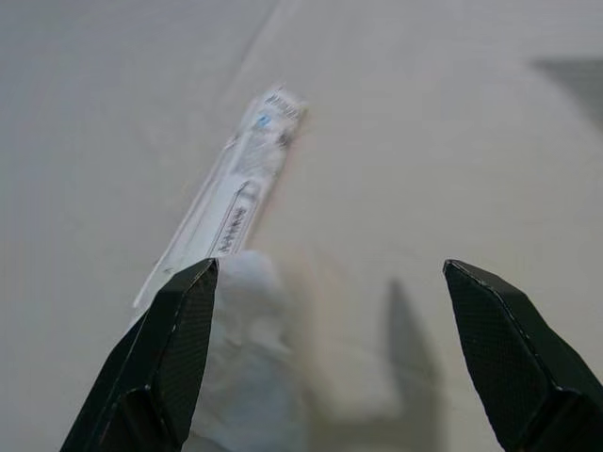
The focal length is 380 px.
Operator: Can you see a crumpled white tissue? Answer yes or no.
Robot: Yes.
Operator: Find the distance between pixel <565, 435> and the camera. Use millimeters.
Robot: About 66 mm.
Operator: Point to the long white packet, then give the depth in millimeters.
Robot: <231, 201>, 214 mm
